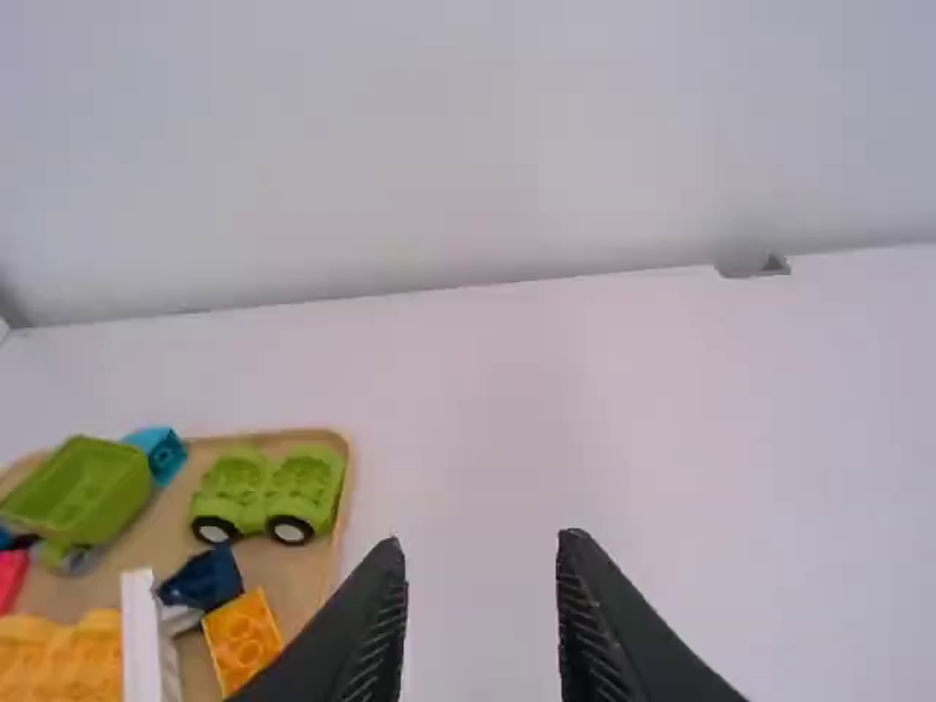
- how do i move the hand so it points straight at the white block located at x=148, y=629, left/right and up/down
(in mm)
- 161 mm left, then 166 mm down
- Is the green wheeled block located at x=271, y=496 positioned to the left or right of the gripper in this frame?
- left
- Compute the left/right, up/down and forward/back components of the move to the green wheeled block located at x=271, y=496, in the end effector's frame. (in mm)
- 131 mm left, then 163 mm down, then 211 mm forward
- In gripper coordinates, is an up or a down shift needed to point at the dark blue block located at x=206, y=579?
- down
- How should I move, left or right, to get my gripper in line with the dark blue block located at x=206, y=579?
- left
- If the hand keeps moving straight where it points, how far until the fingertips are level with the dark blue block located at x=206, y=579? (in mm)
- 150 mm
